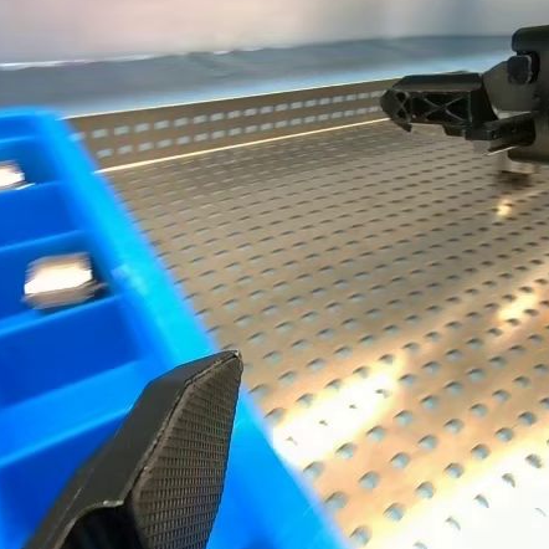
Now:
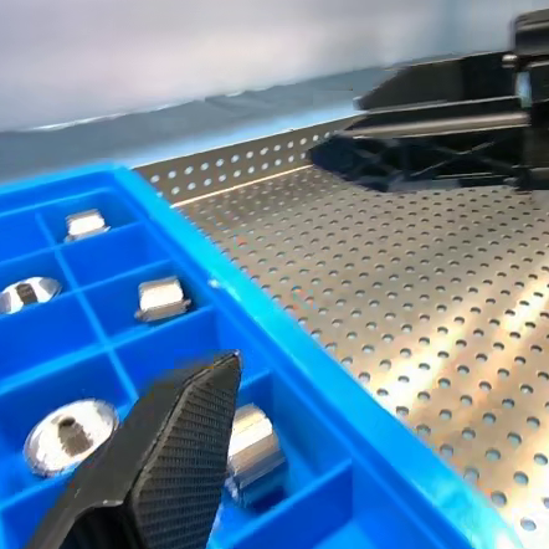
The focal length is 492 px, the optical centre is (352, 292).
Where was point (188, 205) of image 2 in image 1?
[139, 168]
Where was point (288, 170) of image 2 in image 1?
[263, 139]
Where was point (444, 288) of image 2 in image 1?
[419, 293]
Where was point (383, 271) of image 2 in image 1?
[350, 266]
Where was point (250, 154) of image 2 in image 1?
[219, 116]
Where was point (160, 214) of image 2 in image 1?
[81, 175]
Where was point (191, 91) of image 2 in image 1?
[171, 43]
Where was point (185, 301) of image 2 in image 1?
[95, 285]
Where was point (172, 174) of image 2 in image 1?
[121, 130]
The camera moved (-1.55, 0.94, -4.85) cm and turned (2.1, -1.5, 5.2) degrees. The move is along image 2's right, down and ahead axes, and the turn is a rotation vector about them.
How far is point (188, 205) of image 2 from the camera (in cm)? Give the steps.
Match in image 1: (139, 168)
Lens distortion: small
With the camera's turn undone = (139, 168) rotated by (-2.1, 1.5, -5.2) degrees = (146, 207)
Shift in x = 146 - 188 = -42 px
Pixels from centre = 146 - 352 = -206 px
Depth = (focal length * move right - pixels from centre * move ahead) / shift = (492 * (-1.55) - (-206) * (-4.85)) / (-42) = (-762.6 - 999.1) / (-42) = -1761.7 / (-42) = 41.9 cm
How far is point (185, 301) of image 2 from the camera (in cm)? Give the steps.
Match in image 1: (95, 285)
Lens distortion: small
With the camera's turn undone = (95, 285) rotated by (-2.1, 1.5, -5.2) degrees = (112, 325)
Shift in x = 112 - 185 = -73 px
Pixels from centre = 112 - 352 = -240 px
Depth = (focal length * move right - pixels from centre * move ahead) / shift = (492 * (-1.55) - (-240) * (-4.85)) / (-73) = (-762.6 - 1164) / (-73) = -1926.6 / (-73) = 26.4 cm
